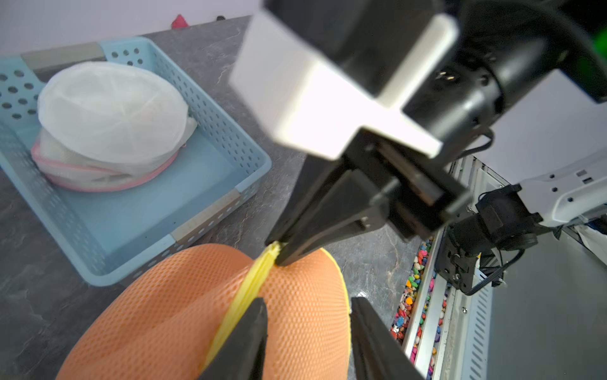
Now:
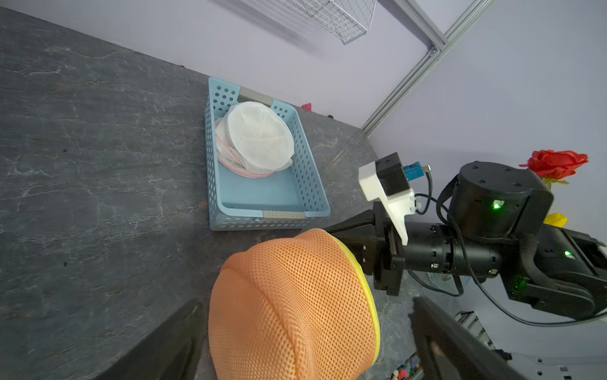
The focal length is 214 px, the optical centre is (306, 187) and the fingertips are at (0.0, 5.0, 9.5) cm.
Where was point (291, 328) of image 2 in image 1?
out of view
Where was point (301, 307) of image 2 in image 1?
out of view
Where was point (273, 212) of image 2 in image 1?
[189, 222]
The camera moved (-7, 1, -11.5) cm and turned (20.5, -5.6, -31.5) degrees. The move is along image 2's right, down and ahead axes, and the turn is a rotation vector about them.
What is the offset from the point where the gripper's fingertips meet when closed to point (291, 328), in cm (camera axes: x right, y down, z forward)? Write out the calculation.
Match in image 1: out of view, so can't triangulate
Depth ≈ 16.1 cm
Right of the camera ≈ -1.1 cm
Down from the camera ≈ 9.9 cm
Offset = (right, down, depth) − fingertips = (-1.1, 9.9, 16.1) − (0.0, 5.0, 9.5) = (-1.1, 4.9, 6.6) cm
Would the fingertips close on that exact spot? no
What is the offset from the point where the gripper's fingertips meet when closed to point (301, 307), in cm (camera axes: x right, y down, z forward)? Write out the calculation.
Match in image 1: out of view, so can't triangulate
Depth ≈ 17.5 cm
Right of the camera ≈ -0.4 cm
Down from the camera ≈ 9.2 cm
Offset = (right, down, depth) − fingertips = (-0.4, 9.2, 17.5) − (0.0, 5.0, 9.5) = (-0.4, 4.2, 8.0) cm
Would the fingertips close on that exact spot? no
